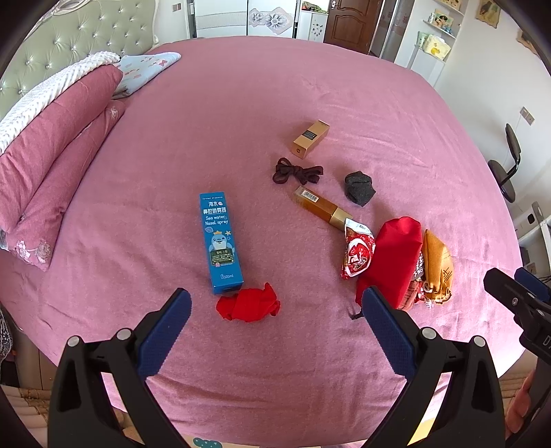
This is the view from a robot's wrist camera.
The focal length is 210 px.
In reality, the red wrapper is 5.1cm wide.
